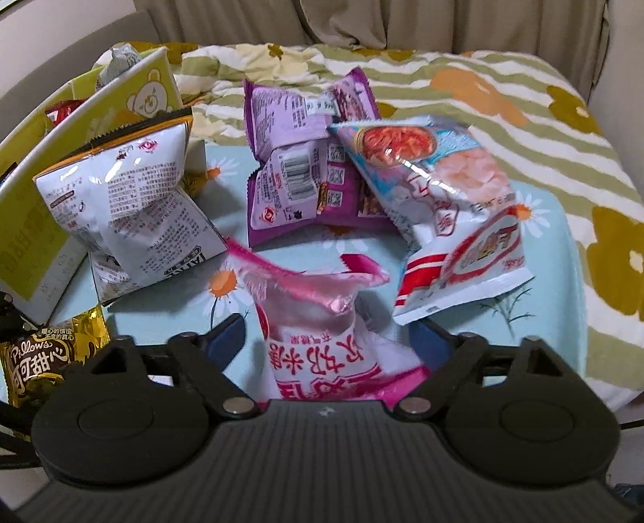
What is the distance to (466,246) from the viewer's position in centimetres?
13.4

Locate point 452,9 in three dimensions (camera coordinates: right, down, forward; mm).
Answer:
(495, -940, 813)

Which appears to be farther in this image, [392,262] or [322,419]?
[392,262]

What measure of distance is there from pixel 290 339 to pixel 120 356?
0.06 metres

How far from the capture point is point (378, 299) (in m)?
0.18

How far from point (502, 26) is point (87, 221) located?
1.37 meters

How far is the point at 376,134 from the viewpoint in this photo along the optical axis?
15.5 cm

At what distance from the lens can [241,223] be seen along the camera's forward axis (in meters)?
0.23

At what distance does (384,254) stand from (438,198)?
0.07 metres

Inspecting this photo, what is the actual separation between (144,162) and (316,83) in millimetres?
808

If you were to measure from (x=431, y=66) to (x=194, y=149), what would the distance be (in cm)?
83.6

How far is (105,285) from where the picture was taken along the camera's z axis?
165mm

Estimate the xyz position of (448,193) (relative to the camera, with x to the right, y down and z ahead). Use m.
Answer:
(0.060, -0.027, 0.136)

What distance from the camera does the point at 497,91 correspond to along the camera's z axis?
0.67m

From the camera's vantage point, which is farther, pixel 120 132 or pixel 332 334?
pixel 120 132

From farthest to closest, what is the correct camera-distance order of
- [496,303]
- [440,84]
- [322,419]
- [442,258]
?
[440,84]
[496,303]
[442,258]
[322,419]

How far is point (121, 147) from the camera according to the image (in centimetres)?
14.1

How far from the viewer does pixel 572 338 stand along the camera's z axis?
0.13 m

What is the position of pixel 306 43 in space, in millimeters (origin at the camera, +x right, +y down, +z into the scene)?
(-90, -952, 1150)

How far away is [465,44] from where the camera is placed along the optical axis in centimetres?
92.7

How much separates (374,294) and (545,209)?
0.573 feet

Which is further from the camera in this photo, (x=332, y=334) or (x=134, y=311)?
(x=134, y=311)

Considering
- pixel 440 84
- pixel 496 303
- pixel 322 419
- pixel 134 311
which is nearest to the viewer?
pixel 322 419
